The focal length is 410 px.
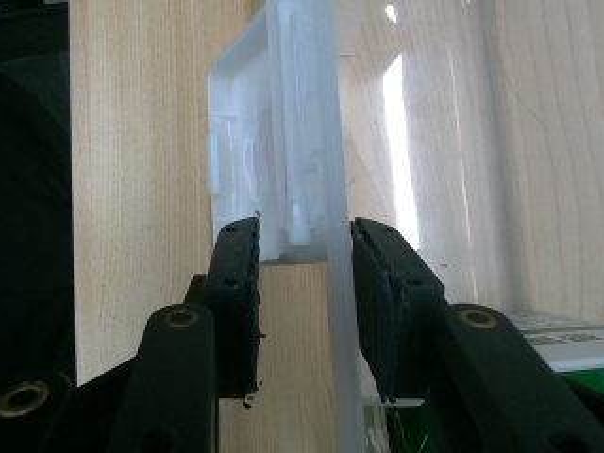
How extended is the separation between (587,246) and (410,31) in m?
0.119

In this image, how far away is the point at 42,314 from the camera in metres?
0.224

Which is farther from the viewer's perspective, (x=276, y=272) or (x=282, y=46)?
(x=276, y=272)

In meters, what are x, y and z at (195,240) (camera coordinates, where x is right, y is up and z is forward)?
(-0.048, -0.006, 0.180)

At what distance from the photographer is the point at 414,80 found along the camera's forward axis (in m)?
0.186

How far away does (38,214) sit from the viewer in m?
0.224

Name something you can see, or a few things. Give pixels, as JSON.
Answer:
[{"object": "latch", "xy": [278, 161]}]

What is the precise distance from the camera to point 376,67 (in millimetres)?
187

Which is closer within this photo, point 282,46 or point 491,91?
point 282,46

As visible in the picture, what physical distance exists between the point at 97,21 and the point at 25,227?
0.119 meters

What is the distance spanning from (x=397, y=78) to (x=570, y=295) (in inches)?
4.59

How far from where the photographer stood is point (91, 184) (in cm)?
18.3

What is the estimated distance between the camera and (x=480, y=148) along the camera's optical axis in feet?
0.598

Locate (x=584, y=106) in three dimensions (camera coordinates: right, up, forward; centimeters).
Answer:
(12.0, 5.1, 18.4)

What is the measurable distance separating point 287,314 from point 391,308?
0.343 ft

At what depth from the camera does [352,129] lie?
0.603ft

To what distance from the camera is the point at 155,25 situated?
190mm
